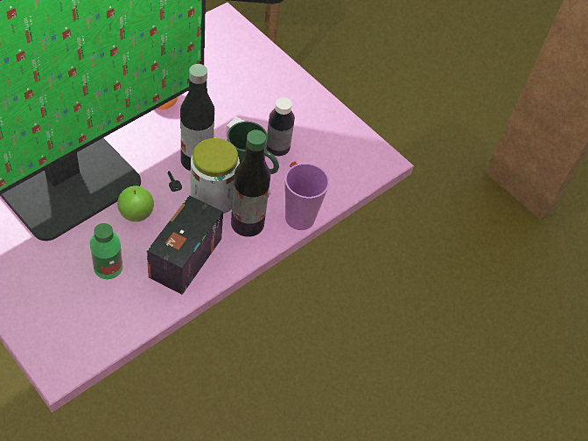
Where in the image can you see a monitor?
(20, 108)

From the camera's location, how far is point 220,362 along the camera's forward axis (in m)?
2.360

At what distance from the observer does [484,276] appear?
103.48 inches

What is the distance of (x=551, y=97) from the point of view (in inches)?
97.82

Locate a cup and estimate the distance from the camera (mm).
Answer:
(306, 185), 1494 mm

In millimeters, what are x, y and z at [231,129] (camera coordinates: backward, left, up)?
(-1529, 114, 166)

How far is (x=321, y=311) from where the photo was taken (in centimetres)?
249.1

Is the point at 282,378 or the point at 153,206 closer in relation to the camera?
the point at 153,206

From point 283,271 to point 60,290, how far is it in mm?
1228

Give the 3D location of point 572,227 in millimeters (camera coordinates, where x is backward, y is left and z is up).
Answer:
(-2779, -904, -21)

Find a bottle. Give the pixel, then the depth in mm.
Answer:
[251, 188], 1376 mm

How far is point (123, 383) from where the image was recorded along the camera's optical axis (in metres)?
2.291

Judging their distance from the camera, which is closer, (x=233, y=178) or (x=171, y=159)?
(x=233, y=178)

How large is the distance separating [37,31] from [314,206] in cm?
53.1

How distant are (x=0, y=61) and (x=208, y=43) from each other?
0.636 meters

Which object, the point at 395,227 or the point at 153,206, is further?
the point at 395,227

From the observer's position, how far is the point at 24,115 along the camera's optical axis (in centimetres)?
130.6

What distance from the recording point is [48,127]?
1362 millimetres

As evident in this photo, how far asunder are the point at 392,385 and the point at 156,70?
127.4 cm

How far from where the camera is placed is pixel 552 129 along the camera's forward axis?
2543 mm
